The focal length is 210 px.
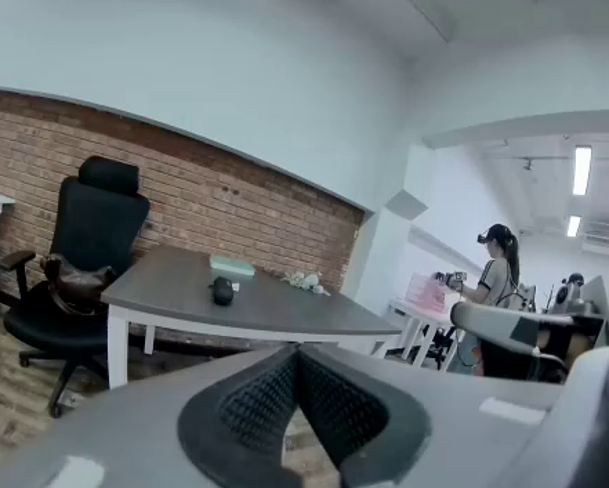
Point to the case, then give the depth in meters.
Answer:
(224, 292), 0.636 meters

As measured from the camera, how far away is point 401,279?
213.5 centimetres

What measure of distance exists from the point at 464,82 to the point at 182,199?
231.9 centimetres

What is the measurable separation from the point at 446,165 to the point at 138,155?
2.999 metres

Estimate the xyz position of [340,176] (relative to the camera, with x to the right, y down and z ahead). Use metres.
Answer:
(0.264, -0.496, 1.473)

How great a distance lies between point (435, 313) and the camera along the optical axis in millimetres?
1776

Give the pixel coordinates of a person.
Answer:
(499,281)

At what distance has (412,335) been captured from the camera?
232.6 cm

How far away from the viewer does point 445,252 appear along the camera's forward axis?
100.60 inches

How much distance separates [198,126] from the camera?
0.990 metres

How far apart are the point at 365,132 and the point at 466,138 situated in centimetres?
81.9

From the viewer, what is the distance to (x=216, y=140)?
1050 mm

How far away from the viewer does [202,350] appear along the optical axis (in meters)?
1.419

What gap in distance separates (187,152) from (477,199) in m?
3.745

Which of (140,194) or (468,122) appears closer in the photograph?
(140,194)

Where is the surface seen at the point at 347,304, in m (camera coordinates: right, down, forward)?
(0.245, 0.348, 1.152)

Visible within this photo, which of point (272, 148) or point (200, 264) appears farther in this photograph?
point (272, 148)

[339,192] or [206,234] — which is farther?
[339,192]

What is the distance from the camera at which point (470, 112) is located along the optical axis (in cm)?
117.4
